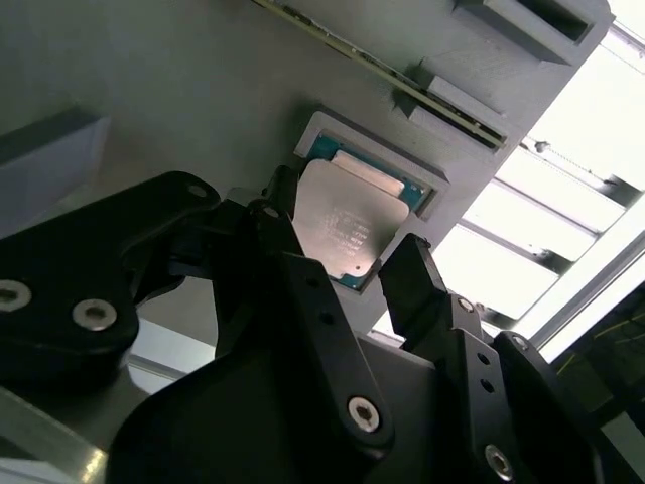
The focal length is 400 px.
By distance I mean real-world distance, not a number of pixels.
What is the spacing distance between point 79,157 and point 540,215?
0.619 feet

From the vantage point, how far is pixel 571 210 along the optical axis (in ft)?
0.566

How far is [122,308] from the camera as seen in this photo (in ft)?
0.215

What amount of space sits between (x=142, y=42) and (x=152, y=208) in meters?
0.080

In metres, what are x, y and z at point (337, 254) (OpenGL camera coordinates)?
(0.006, -0.006, -0.161)

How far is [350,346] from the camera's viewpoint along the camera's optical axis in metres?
0.074

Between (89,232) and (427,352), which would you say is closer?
(89,232)

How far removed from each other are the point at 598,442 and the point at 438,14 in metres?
0.128

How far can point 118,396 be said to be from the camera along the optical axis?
6.1 cm

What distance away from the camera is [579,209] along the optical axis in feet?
0.565

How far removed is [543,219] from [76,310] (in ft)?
0.586

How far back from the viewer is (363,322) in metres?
0.197

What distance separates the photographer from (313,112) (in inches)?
5.82

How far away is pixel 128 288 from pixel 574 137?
0.550 feet

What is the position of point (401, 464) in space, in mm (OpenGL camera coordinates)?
(13, -36, -64)

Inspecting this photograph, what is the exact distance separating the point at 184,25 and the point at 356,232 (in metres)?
0.094

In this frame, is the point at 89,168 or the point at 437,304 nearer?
the point at 437,304

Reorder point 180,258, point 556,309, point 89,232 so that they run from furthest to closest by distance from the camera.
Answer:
point 556,309
point 180,258
point 89,232

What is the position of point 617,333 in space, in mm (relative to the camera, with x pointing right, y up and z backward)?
(935, -295, -1245)

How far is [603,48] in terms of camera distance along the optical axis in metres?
0.141

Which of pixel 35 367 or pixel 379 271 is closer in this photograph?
pixel 35 367

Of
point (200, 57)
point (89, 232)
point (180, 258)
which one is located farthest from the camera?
point (200, 57)

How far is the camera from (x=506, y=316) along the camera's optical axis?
0.204 m
